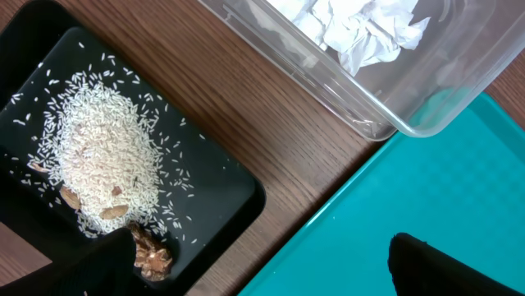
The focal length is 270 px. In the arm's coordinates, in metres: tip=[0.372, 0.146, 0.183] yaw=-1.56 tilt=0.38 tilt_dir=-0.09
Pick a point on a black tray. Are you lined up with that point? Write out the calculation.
Black tray: pixel (43, 35)
Where the gripper would land: (255, 166)
Offset right in the image ~ -0.204 m
Offset up in the image ~ 0.126 m
Image right, in the arm's axes = (cos(yaw), sin(yaw)) = (cos(-1.56), sin(-1.56)) = (0.011, -1.000)
Image up, in the arm's axes = (-sin(yaw), cos(yaw)) = (1.000, 0.011)
Move = offset right * image right + offset up * image up = -0.204 * (0.011, -1.000) + 0.126 * (1.000, 0.011) = (0.124, 0.205) m
New position = tip + move = (0.372, 0.146) + (0.124, 0.205) = (0.496, 0.351) m
Distance to move = sqrt(0.124**2 + 0.205**2) = 0.240 m
Lined up (within 0.02 m)? 0.240 >= 0.02, so no
